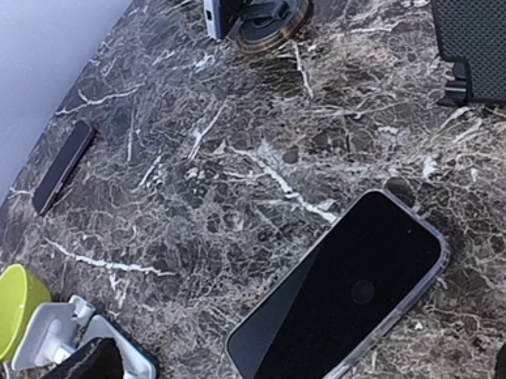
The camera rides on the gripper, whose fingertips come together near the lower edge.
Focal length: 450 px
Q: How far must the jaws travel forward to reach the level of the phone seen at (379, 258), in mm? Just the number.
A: 136
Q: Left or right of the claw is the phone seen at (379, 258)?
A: right
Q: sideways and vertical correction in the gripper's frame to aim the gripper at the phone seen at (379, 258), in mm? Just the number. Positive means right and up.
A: [40, -82]
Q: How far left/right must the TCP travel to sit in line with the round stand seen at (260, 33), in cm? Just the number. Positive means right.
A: -5.1
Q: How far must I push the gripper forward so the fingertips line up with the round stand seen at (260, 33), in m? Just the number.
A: 0.395
